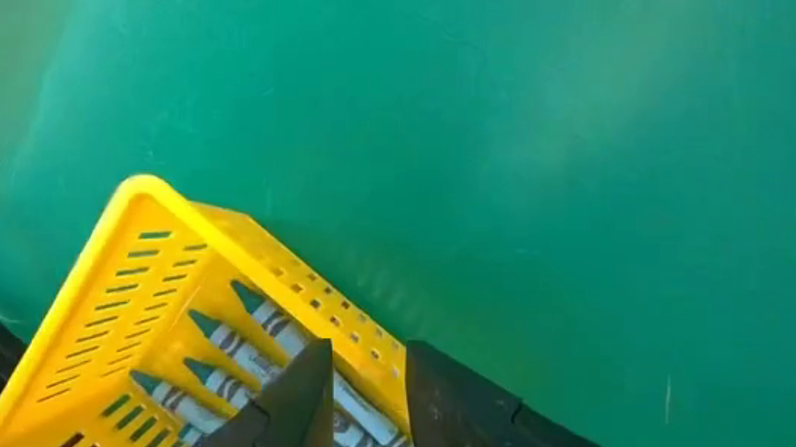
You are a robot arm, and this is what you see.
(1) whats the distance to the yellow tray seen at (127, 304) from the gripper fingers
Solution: roughly 8.6 centimeters
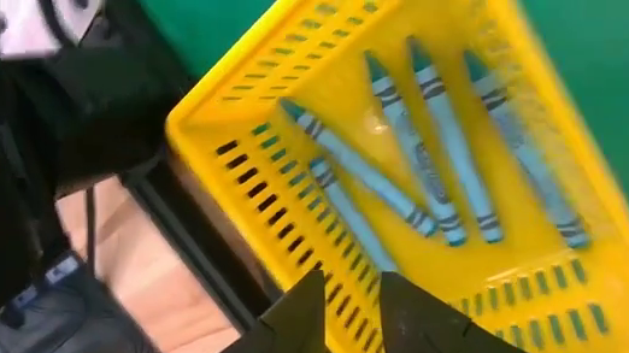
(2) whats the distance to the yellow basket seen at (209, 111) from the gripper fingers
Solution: roughly 8.7 centimeters
